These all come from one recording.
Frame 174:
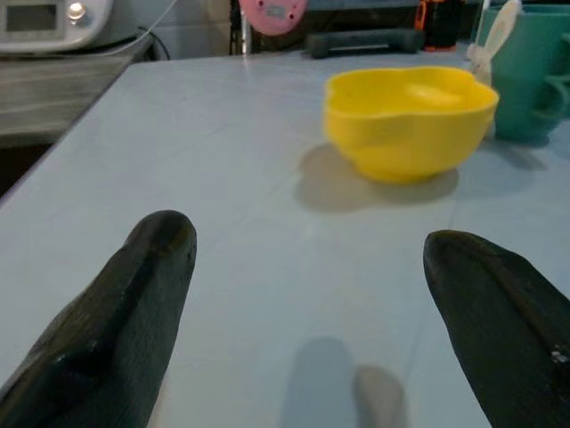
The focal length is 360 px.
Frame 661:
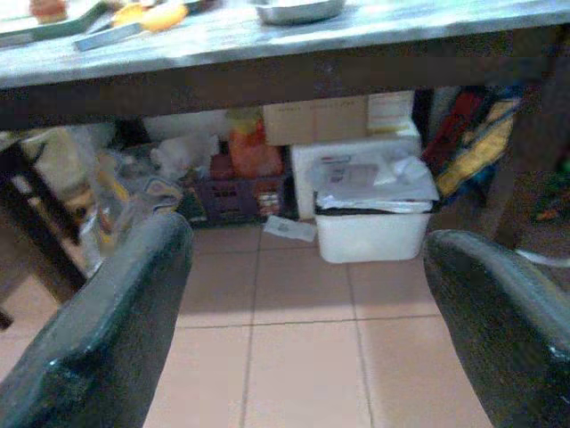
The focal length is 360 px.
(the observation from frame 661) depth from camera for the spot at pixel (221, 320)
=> Roughly 99 cm
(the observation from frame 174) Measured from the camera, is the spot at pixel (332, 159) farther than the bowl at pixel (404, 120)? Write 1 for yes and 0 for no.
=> 1
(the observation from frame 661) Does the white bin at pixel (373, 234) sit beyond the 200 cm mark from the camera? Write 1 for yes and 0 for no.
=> 0
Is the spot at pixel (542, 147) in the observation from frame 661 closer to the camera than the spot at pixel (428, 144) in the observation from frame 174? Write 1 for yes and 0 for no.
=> 0
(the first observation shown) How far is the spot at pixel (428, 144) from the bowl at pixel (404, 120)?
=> Roughly 2 cm
